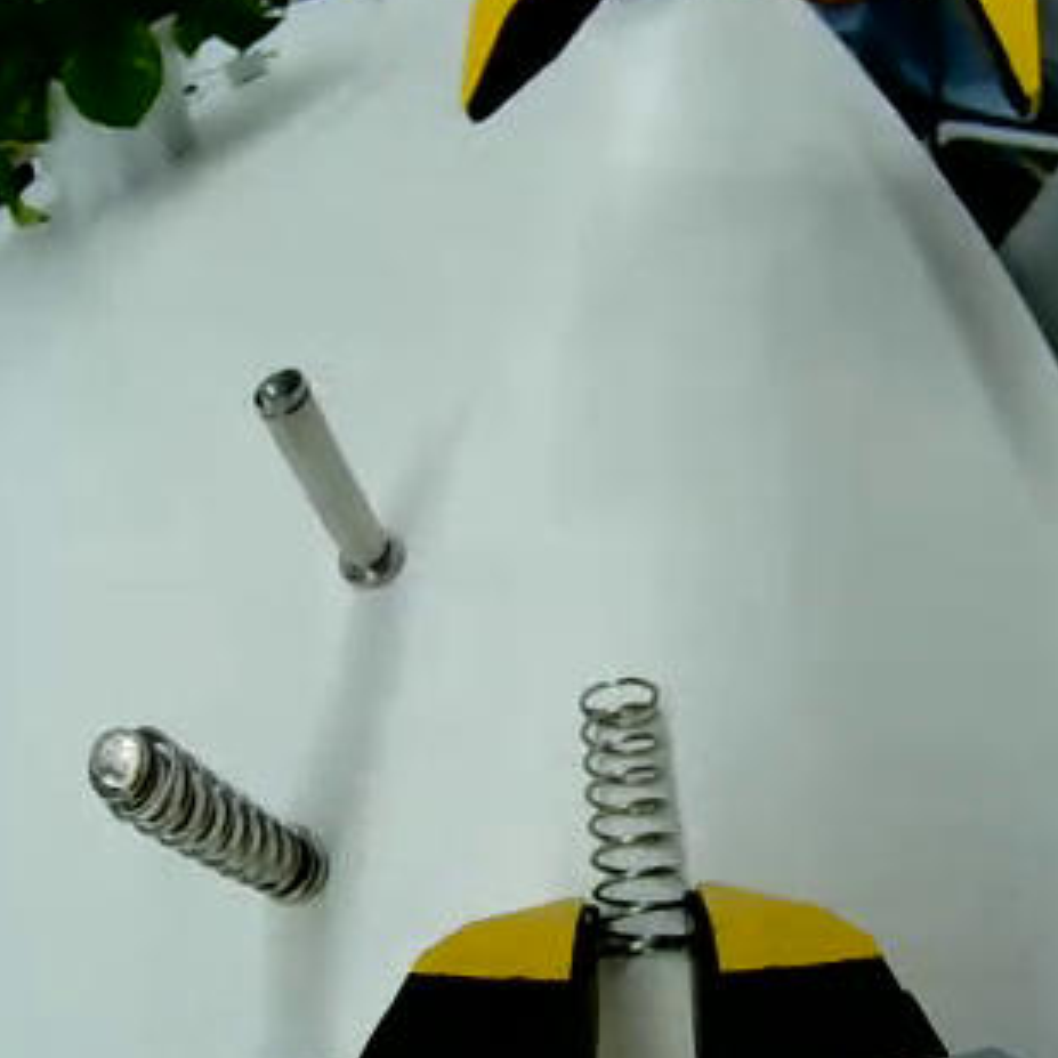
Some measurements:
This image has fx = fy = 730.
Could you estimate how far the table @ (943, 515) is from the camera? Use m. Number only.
0.171
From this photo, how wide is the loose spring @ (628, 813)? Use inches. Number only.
0.6
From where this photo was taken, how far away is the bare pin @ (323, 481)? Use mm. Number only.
145
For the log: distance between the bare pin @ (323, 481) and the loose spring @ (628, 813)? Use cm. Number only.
9.3
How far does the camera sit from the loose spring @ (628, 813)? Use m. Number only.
0.134
